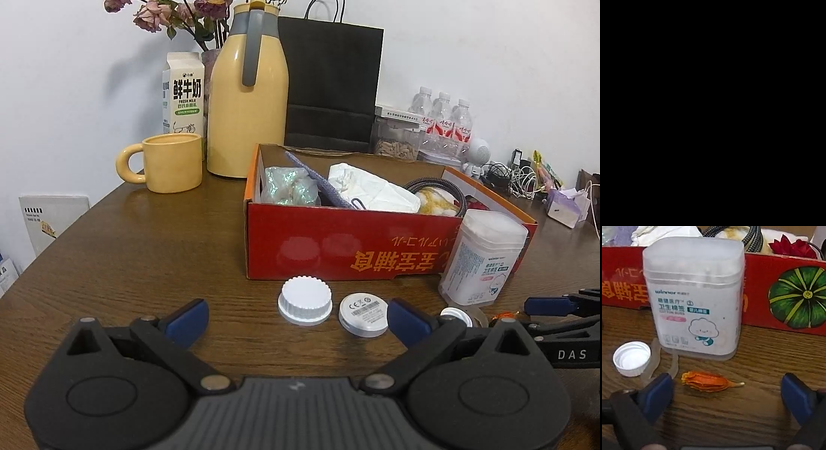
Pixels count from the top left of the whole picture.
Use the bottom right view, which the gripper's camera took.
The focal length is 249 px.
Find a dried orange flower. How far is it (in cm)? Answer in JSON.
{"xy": [707, 380], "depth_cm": 15.5}
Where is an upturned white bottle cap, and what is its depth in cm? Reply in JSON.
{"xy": [631, 358], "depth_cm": 17.6}
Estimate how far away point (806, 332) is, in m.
0.208
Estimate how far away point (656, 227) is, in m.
0.289
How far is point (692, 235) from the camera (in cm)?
26.2
